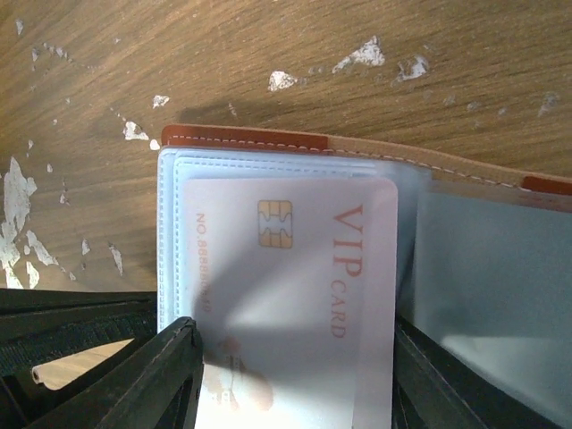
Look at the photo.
The distance from the camera to the open card holder near x=241, y=138 is 4.1 in.
The spot at pixel x=155, y=315 appears at a camera distance of 4.6 in.
The z-distance from the camera to the credit card near x=290, y=303 is 3.4 in.
As far as I can tell, the spot at pixel x=198, y=110 is 4.5 in from the camera.
